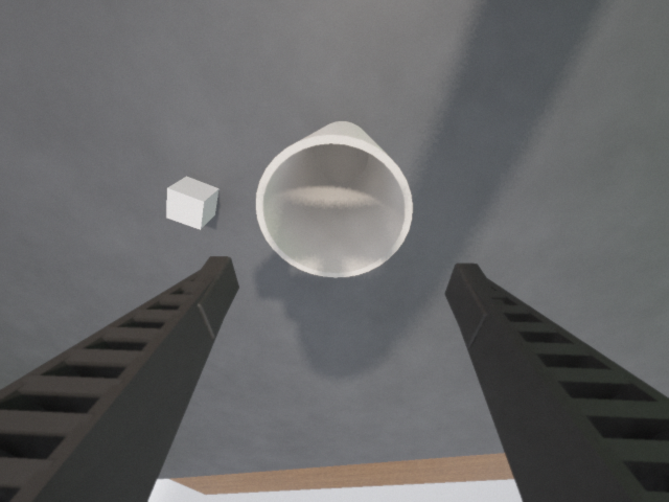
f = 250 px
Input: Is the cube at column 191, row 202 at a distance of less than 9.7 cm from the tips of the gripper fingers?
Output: no
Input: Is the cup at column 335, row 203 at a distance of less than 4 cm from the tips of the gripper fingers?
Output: no
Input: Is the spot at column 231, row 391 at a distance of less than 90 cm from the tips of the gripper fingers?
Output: yes
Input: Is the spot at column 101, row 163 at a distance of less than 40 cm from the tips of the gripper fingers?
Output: yes
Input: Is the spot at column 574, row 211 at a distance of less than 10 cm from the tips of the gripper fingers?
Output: no
